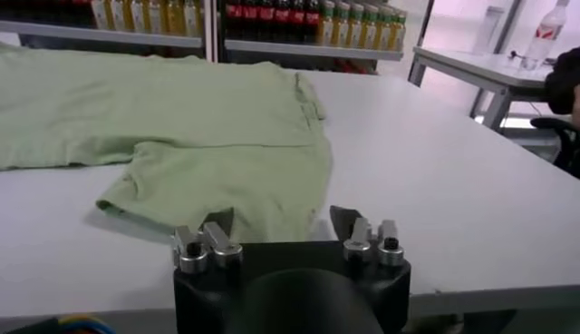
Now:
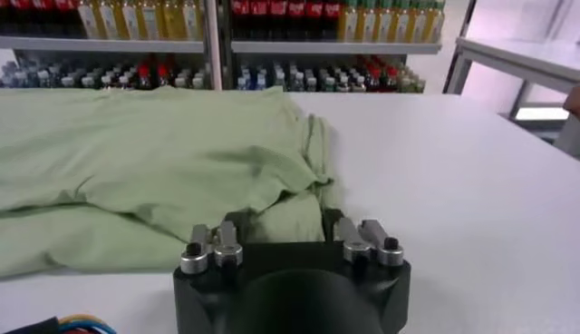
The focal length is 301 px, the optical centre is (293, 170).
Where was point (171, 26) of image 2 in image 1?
[173, 23]
